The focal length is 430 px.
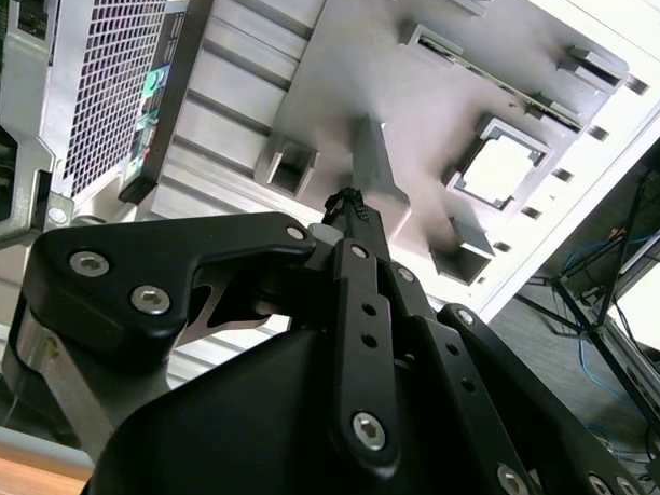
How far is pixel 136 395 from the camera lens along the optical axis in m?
0.071

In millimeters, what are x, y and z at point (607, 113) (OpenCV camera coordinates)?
(215, -104, 331)

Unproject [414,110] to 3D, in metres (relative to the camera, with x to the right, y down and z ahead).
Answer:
(0.065, -0.105, 0.328)

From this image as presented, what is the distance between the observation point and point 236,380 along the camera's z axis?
0.072 meters

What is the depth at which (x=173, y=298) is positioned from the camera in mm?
77

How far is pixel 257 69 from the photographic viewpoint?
0.320m

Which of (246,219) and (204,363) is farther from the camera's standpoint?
(204,363)

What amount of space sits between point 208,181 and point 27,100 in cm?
20.2

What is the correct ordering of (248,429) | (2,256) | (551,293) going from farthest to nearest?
(551,293) → (2,256) → (248,429)

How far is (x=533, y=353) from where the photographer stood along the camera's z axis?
5.263ft

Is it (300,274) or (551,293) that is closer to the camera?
(300,274)

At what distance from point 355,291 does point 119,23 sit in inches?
7.46

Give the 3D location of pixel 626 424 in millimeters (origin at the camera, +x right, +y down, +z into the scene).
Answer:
(1252, 748, 1803)

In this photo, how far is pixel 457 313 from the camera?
4.90 inches

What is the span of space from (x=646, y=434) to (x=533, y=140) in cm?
212.2

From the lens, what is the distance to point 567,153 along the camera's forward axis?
1.145 feet

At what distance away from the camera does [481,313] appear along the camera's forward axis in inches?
17.13

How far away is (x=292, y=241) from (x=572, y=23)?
29.7cm

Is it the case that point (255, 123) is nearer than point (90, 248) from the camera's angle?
No

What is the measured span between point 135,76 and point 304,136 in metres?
0.133

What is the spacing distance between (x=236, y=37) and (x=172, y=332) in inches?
11.53

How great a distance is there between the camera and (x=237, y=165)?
36.1cm

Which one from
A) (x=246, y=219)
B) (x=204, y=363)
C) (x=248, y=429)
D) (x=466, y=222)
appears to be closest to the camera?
(x=248, y=429)
